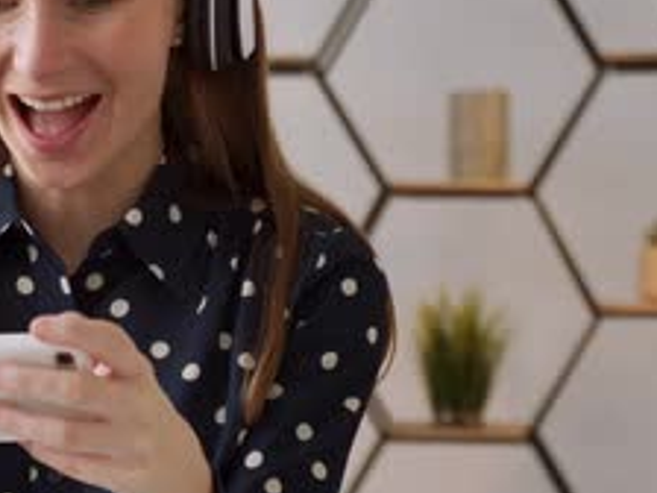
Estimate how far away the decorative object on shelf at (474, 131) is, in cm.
288.9
